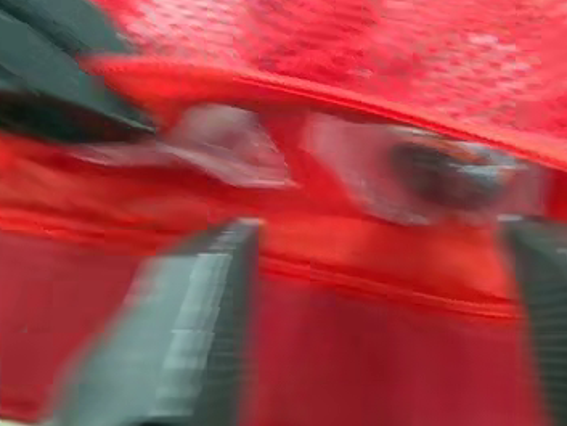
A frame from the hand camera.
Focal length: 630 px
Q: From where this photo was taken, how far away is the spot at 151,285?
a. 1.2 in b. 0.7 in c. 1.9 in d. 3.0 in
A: d
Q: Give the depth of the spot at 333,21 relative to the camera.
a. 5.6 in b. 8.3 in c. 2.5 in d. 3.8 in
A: a
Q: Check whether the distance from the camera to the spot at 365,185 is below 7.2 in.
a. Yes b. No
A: a
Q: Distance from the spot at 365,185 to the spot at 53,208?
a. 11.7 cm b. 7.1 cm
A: b
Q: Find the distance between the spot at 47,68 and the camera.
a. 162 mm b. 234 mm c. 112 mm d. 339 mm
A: c
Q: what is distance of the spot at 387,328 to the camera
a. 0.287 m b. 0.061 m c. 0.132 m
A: c
